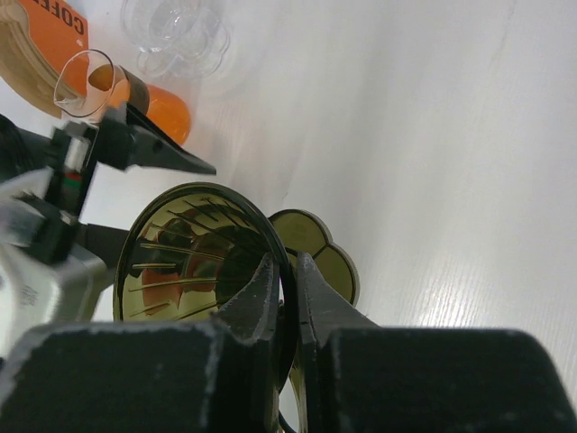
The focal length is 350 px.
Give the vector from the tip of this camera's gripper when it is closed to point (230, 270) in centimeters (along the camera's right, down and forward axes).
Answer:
(-3.3, 1.1, 4.5)

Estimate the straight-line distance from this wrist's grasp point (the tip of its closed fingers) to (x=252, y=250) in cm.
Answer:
4.2

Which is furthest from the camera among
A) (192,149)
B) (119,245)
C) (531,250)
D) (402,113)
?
(192,149)

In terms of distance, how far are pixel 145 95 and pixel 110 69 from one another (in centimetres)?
4.5

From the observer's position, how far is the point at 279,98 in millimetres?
431

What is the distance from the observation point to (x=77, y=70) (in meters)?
0.369

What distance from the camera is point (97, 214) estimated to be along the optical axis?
0.487m

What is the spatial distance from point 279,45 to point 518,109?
281mm

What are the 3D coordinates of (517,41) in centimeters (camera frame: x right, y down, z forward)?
(23.6, -18.6, 36.5)

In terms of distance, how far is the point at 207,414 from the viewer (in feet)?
0.097

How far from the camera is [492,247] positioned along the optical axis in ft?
1.155

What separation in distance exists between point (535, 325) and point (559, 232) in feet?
0.304

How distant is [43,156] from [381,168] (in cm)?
30.9

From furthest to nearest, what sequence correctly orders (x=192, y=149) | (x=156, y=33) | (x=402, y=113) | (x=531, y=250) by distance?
(x=156, y=33) → (x=192, y=149) → (x=402, y=113) → (x=531, y=250)

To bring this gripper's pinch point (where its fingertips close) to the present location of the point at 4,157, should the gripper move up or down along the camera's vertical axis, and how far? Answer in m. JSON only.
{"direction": "up", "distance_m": 0.048}

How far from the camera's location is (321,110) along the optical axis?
415 millimetres

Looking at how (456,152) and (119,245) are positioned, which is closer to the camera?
(119,245)

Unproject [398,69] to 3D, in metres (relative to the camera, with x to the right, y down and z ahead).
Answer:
(0.120, -0.168, 0.396)

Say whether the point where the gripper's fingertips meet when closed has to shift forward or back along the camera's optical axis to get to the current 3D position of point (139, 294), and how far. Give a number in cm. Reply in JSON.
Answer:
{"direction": "forward", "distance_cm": 3.0}

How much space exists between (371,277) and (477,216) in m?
0.124

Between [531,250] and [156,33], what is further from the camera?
[156,33]

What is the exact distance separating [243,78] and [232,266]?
328 mm

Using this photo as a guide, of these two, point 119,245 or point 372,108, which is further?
point 372,108

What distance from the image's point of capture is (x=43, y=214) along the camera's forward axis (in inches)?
6.77

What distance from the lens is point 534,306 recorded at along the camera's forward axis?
338mm

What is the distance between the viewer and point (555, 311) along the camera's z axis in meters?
0.332

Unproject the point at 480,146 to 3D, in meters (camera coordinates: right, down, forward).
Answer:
(0.196, -0.075, 0.365)
